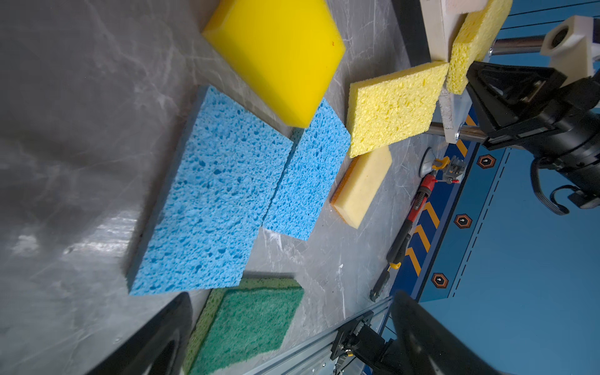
**Question:** If a finger tracing straight across the picture must touch the green sponge at pixel (247, 315) before the bright yellow sponge at pixel (482, 25), does it start from the right or left?
**Answer:** left

**Question:** Viewing this photo upside down, on which side of the bright yellow sponge at pixel (482, 25) does the yellow foam sponge at pixel (278, 41) appear: left or right?
**Answer:** right

